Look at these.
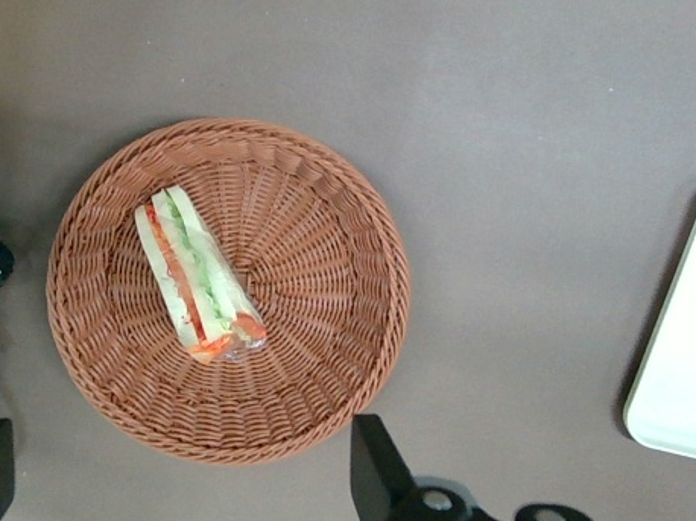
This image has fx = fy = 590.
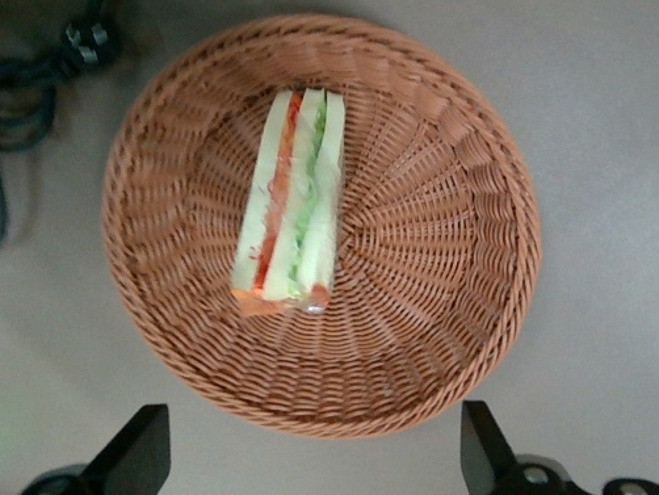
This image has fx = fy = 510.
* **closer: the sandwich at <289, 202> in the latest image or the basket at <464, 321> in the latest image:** The sandwich.
